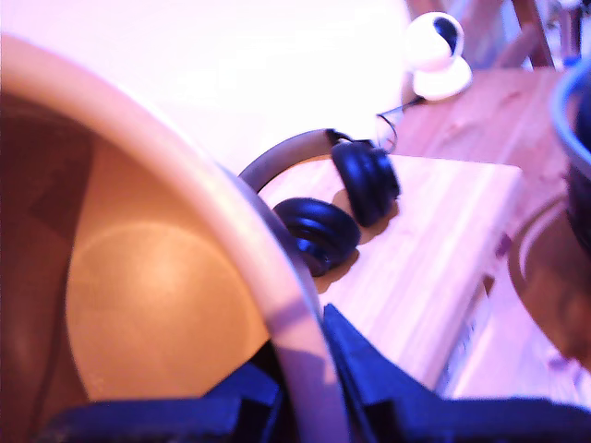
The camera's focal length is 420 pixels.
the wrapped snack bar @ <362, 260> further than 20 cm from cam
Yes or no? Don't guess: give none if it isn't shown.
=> none
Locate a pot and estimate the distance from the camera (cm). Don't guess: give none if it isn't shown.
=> <158, 305>, 15.9 cm
